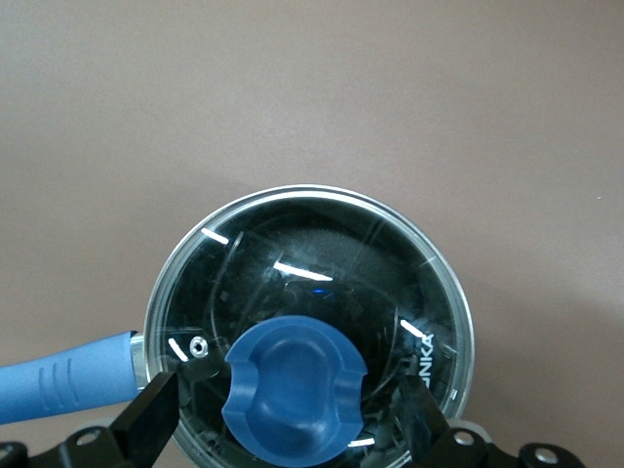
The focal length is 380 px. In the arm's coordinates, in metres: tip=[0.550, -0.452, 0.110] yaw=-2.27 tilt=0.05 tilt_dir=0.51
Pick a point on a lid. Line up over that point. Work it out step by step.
Lid: pixel (324, 253)
Going straight down, the gripper lands at: (291, 381)
Gap right in the image ≈ 0.014 m
Gap up in the image ≈ 0.051 m
Image right, in the arm's axes = (cos(yaw), sin(yaw)) = (cos(-2.27), sin(-2.27)) = (-0.644, -0.765)
Image up, in the arm's axes = (-sin(yaw), cos(yaw)) = (0.765, -0.644)
Move = gap right × image right + gap up × image up = 0.014 × (-0.644, -0.765) + 0.051 × (0.765, -0.644) = (0.030, -0.044) m
New position = tip + move = (0.550, -0.452) + (0.030, -0.044) = (0.580, -0.496) m
Length of the move = √(0.030² + (-0.044)²) = 0.053 m
Lined up already (within 0.02 m)? 0.053 ≥ 0.02, so no
